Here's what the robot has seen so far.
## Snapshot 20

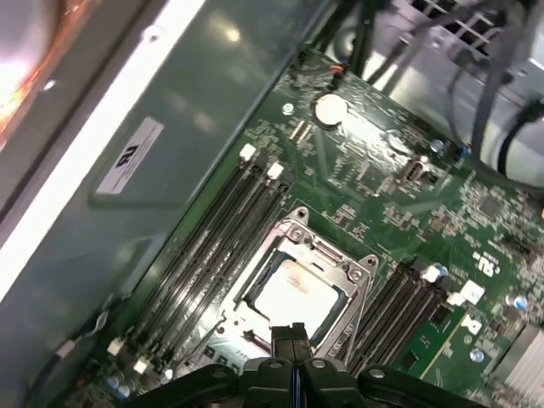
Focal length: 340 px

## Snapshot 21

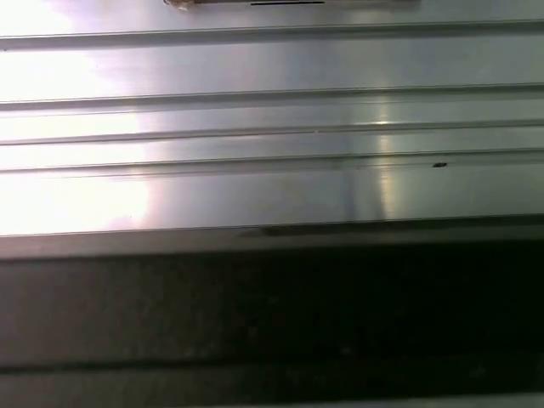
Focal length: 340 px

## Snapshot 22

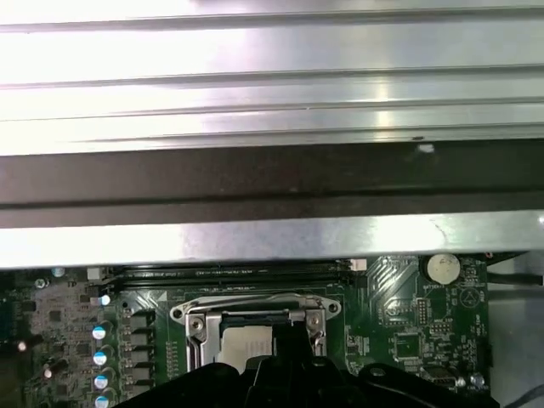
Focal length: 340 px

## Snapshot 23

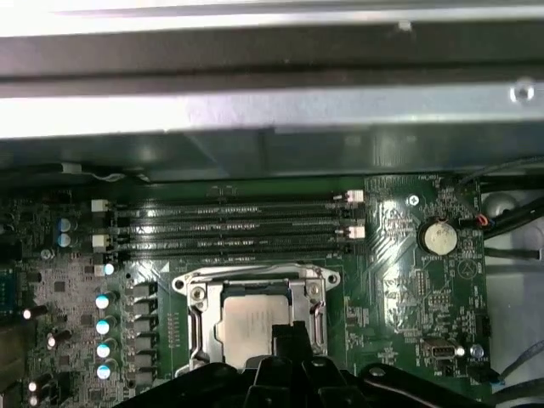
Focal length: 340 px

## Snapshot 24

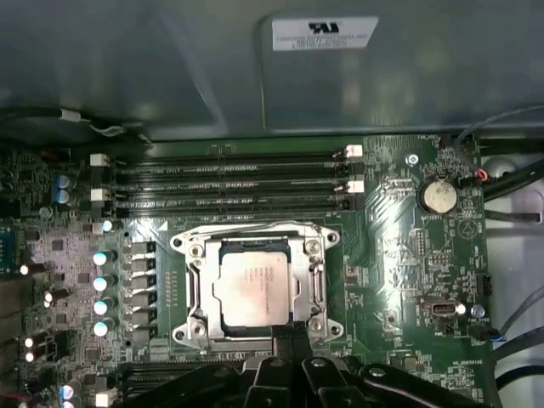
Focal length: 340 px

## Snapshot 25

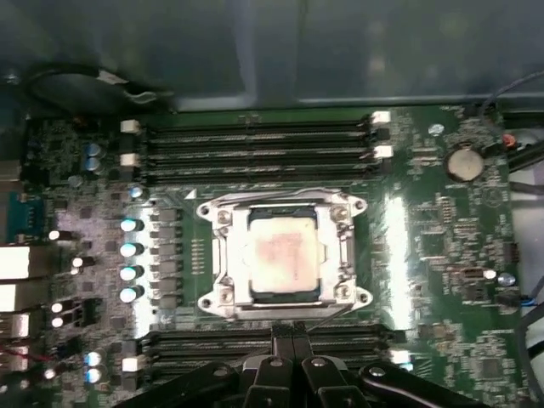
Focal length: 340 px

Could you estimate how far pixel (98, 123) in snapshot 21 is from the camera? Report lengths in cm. about 20 centimetres
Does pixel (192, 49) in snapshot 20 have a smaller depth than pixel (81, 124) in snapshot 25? yes
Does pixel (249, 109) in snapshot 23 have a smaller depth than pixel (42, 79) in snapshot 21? yes
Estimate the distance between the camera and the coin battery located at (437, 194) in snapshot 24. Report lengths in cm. about 20 centimetres
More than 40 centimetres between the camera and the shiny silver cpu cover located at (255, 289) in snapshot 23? no
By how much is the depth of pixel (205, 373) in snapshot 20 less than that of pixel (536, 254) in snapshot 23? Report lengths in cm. 12 centimetres
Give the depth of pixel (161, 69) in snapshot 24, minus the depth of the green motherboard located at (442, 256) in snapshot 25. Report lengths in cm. -8 centimetres
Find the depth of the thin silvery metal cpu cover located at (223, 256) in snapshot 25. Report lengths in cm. about 20 centimetres
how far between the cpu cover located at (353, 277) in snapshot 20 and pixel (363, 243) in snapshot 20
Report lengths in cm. about 2 centimetres
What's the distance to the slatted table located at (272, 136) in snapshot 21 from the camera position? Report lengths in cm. about 21 centimetres
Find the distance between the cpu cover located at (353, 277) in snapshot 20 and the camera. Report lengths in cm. about 22 centimetres
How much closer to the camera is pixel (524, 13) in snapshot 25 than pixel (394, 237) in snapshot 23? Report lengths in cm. 8 centimetres
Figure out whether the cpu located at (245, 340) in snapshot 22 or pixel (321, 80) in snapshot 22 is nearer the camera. the cpu located at (245, 340) in snapshot 22
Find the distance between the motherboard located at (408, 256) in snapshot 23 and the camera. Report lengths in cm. about 21 centimetres
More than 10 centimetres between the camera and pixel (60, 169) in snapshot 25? yes
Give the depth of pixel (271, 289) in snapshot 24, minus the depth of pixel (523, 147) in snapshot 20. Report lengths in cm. -4 centimetres
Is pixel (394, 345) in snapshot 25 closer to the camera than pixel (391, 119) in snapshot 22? yes
